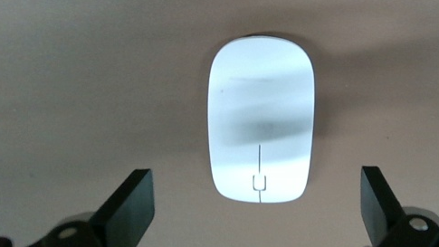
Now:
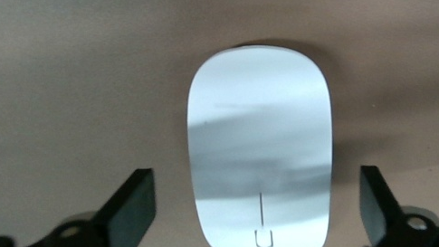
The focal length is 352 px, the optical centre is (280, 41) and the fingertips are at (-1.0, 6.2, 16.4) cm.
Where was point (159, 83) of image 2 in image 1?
[186, 61]
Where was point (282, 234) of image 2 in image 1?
[274, 179]
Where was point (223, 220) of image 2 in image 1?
[229, 167]
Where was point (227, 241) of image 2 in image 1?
[230, 184]
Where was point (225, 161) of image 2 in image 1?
[235, 119]
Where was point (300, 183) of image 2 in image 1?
[290, 137]
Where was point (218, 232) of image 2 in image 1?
[224, 177]
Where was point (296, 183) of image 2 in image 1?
[287, 137]
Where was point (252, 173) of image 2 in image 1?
[255, 128]
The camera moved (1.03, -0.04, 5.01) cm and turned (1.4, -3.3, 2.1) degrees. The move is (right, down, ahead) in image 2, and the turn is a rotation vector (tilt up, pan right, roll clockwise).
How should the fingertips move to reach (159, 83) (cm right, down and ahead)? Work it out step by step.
In image 1: (186, 61)
Lens distortion: small
Corrected for the turn = (186, 61) rotated by (-1.4, 3.3, -2.1) degrees = (208, 72)
Disparity in x = 208 - 159 = 49 px
Pixels from centre = 208 - 280 = -72 px
Depth = (focal length · move right - pixels from centre · move ahead) / disparity = (352 · 1.03 - (-72) · 5.01) / 49 = (362.56 - (-360.72)) / 49 = 723.28 / 49 = 14.8 cm
Right of the camera = (x - centre x) · depth / focal length = (159 - 280) · 14.8 / 352 = -5.1 cm
Down from the camera = (y - centre y) · depth / focal length = (83 - 41) · 14.8 / 352 = 1.8 cm
From the fingertips = (right, down, depth) - fingertips = (-5.1, 1.8, 14.8) - (-1.0, 6.2, 16.4) = (-4.1, -4.4, -1.6) cm
Is that point where the fingertips would close? no
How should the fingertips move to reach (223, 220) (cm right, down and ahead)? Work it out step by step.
In image 1: (229, 167)
Lens distortion: small
Corrected for the turn = (229, 167) rotated by (-1.4, 3.3, -2.1) degrees = (254, 177)
Disparity in y = 177 - 220 = -43 px
Pixels from centre = 177 - 41 = 136 px
Depth = (focal length · move down - pixels from centre · move ahead) / disparity = (352 · (-0.04) - 136 · 5.01) / (-43) = (-14.08 - 681.36) / (-43) = -695.44 / (-43) = 16.2 cm
Right of the camera = (x - centre x) · depth / focal length = (223 - 280) · 16.2 / 352 = -2.6 cm
Down from the camera = (y - centre y) · depth / focal length = (220 - 41) · 16.2 / 352 = 8.2 cm
From the fingertips = (right, down, depth) - fingertips = (-2.6, 8.2, 16.2) - (-1.0, 6.2, 16.4) = (-1.6, 2.0, -0.2) cm
Is that point where the fingertips would close? no
